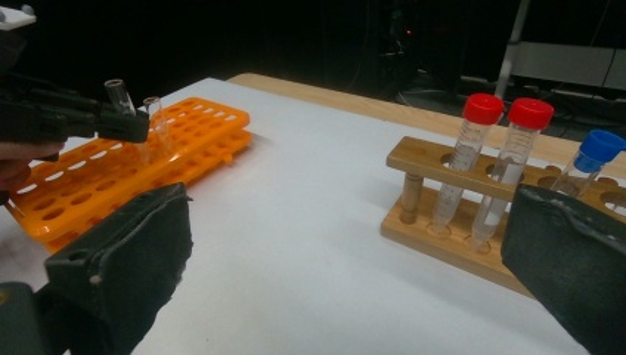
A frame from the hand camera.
Which sits in front relative to the camera, the orange rack at (77, 188) or the red cap at (483, 108)?
The red cap
Determine whether the red cap at (483, 108) is narrower than 0.0082 m. Yes or no?
No
